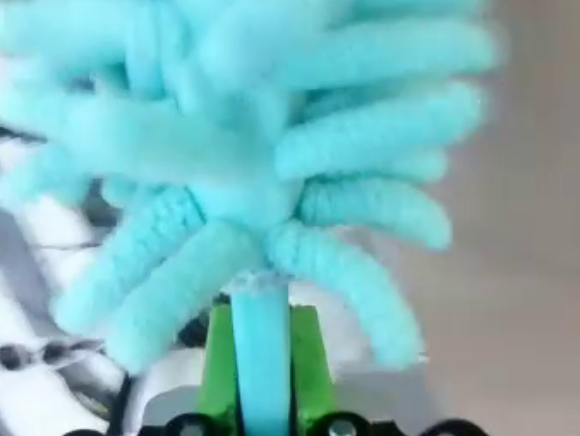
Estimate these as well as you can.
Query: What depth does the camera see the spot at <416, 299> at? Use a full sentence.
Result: The spot at <416, 299> is at a depth of 71.9 cm.
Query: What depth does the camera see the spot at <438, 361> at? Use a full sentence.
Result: The spot at <438, 361> is at a depth of 73.9 cm.
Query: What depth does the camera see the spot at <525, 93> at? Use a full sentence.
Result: The spot at <525, 93> is at a depth of 57.8 cm.
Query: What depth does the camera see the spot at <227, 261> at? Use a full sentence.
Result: The spot at <227, 261> is at a depth of 8.6 cm.
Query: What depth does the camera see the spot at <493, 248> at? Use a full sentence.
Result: The spot at <493, 248> is at a depth of 65.5 cm.
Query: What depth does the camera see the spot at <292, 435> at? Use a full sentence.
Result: The spot at <292, 435> is at a depth of 11.6 cm.
